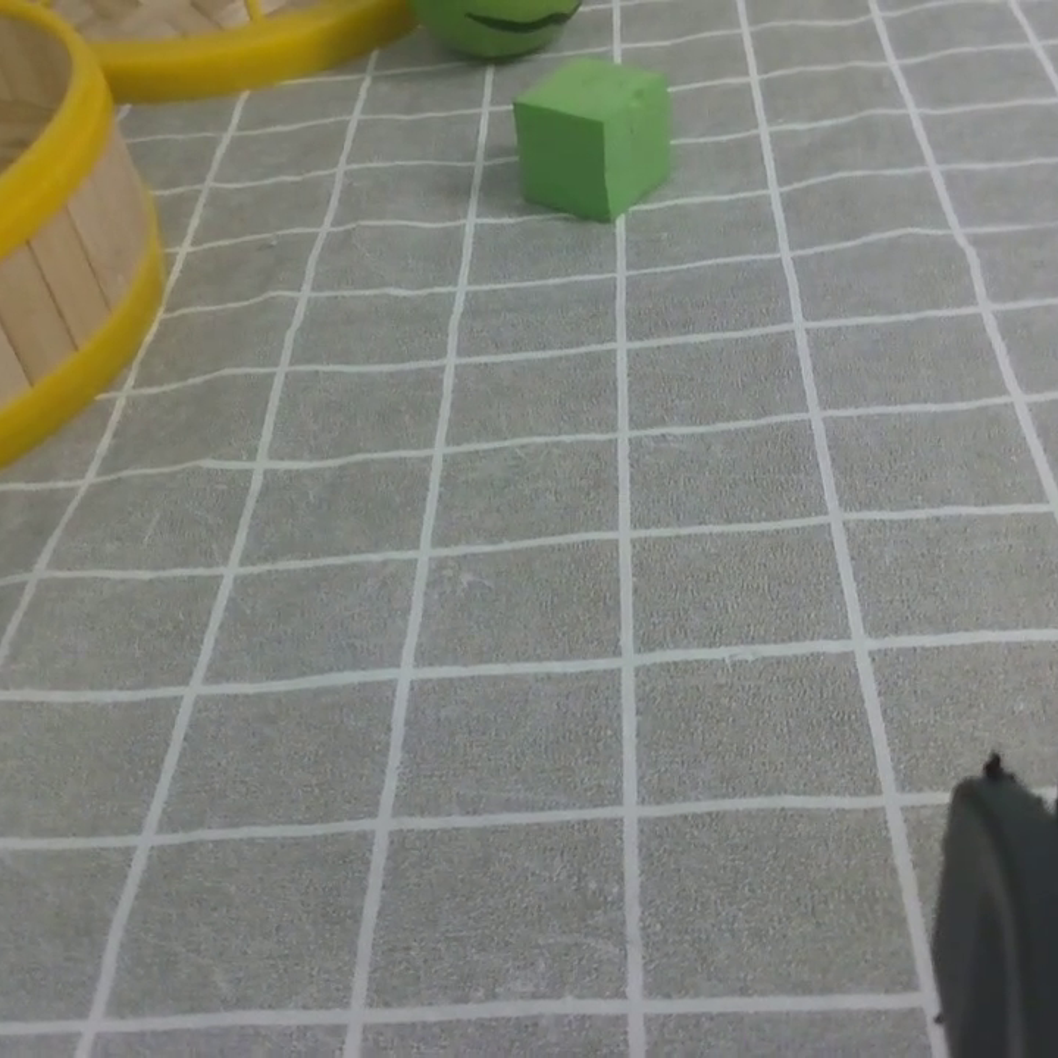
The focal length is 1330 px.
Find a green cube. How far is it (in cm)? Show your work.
Position in the image: (592, 115)
Opposite edges: (518, 143), (669, 136)
Apparent size = sqrt((669 - 518)^2 + (143 - 136)^2) = 151 px
Physical size ≈ 5.0 cm
Depth = focal length * physical size / apparent size = 1330 * 5.0 / 151 = 44.0 cm
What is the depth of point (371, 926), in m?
0.250
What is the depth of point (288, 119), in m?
0.516
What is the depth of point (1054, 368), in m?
0.343
